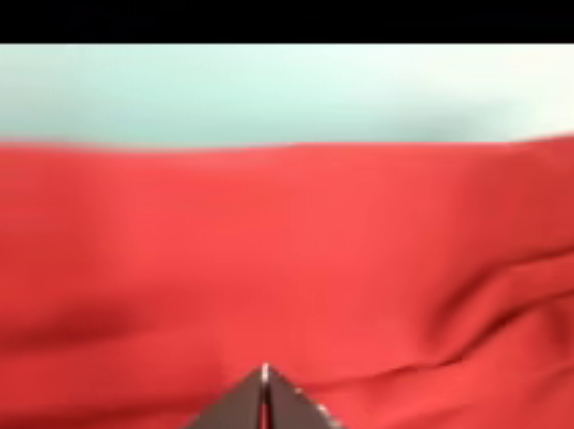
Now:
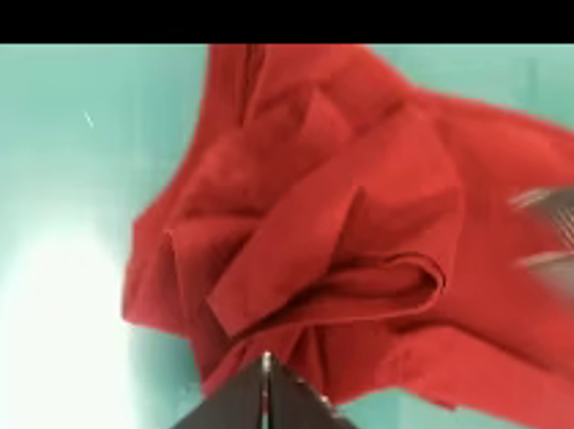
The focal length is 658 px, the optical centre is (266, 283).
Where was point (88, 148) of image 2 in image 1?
out of view
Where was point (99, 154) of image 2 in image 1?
out of view
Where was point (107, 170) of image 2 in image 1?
out of view
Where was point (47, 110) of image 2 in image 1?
out of view
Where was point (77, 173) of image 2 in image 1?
out of view
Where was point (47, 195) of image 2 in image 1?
out of view
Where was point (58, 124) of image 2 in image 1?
out of view
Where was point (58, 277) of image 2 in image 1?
out of view
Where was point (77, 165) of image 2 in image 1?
out of view
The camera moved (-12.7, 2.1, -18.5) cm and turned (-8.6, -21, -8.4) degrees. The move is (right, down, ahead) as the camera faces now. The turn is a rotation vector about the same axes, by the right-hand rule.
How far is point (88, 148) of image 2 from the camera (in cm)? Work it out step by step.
In image 1: out of view, so can't triangulate
Depth ≈ 40.7 cm
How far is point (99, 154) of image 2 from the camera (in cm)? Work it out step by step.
In image 1: out of view, so can't triangulate
Depth ≈ 40.7 cm
